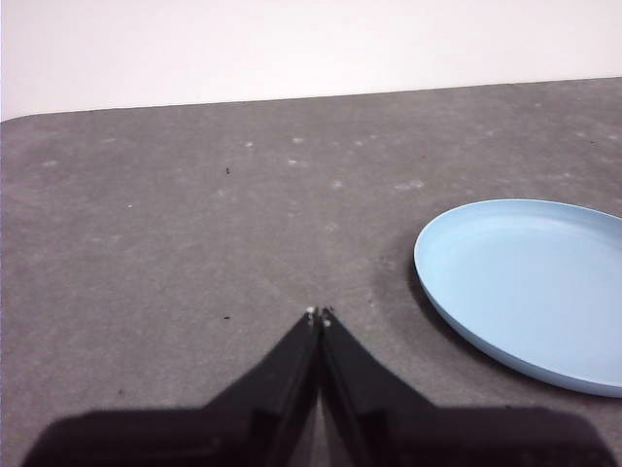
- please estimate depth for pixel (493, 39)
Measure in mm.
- Approx. 763 mm.
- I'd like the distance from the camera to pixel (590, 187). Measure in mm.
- Approx. 465 mm.
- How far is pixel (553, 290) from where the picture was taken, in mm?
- Approx. 316 mm.
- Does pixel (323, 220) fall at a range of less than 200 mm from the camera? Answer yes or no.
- No.
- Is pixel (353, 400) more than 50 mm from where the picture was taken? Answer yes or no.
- Yes.
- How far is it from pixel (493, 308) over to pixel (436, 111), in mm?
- Approx. 454 mm.
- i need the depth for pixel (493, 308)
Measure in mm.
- Approx. 302 mm.
